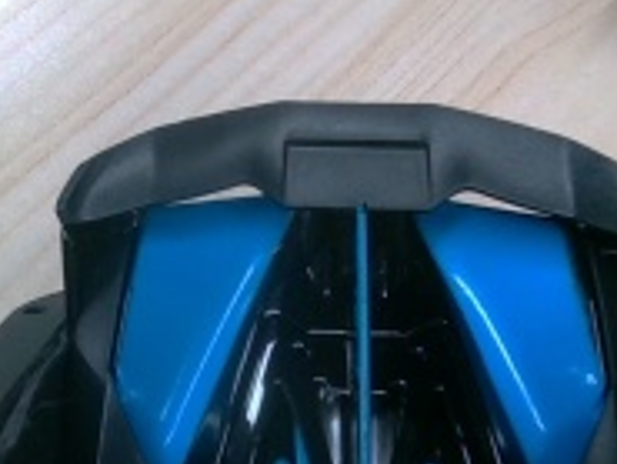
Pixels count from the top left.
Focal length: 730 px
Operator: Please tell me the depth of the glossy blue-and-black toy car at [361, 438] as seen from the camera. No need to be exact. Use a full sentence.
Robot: The z-distance from the camera to the glossy blue-and-black toy car at [361, 438] is 3 inches.
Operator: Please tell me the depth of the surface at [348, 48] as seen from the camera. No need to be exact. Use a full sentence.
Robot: The z-distance from the camera to the surface at [348, 48] is 6 inches.
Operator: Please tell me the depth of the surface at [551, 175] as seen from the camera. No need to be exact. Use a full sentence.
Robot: The z-distance from the camera to the surface at [551, 175] is 3 inches.
